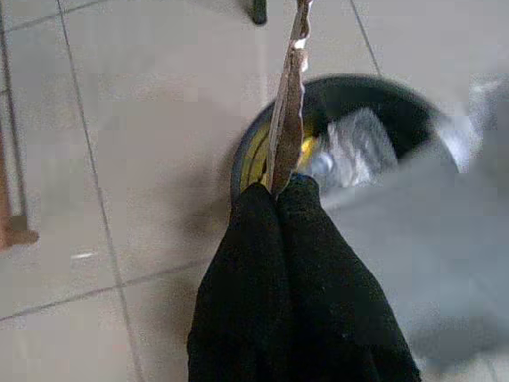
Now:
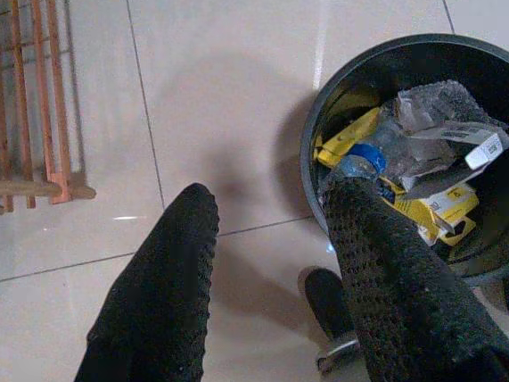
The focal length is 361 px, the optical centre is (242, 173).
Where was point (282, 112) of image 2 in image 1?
[225, 145]
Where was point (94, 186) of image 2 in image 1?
[36, 230]
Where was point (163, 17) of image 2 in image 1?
[104, 57]
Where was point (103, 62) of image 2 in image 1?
[44, 103]
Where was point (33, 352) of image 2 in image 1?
out of view
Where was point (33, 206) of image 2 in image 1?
out of view
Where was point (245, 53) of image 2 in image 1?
[187, 89]
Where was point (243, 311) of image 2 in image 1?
hidden
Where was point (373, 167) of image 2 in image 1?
hidden
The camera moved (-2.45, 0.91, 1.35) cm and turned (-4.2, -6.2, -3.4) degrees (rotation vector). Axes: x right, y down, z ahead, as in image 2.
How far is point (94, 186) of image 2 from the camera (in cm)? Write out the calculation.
Match in image 1: (36, 230)
Lens distortion: small
Corrected for the turn = (36, 230) rotated by (4.2, 6.2, 3.4) degrees = (84, 190)
Parallax in x = 84 − 94 = -10 px
Pixels from centre = 84 − 242 = -158 px
Depth = (focal length × move right − pixels from centre × move ahead) ÷ parallax = (361 × (-2.45) − (-158) × 1.35) ÷ (-10) = (-884.45 − (-213.3)) ÷ (-10) = -671.15 ÷ (-10) = 67.1 cm
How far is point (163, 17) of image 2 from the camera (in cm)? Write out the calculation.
Match in image 1: (104, 57)
Lens distortion: small
Corrected for the turn = (104, 57) rotated by (4.2, 6.2, 3.4) degrees = (152, 25)
Parallax in x = 152 − 163 = -11 px
Pixels from centre = 152 − 242 = -90 px
Depth = (focal length × move right − pixels from centre × move ahead) ÷ parallax = (361 × (-2.45) − (-90) × 1.35) ÷ (-11) = (-884.45 − (-121.5)) ÷ (-11) = -762.95 ÷ (-11) = 69.4 cm
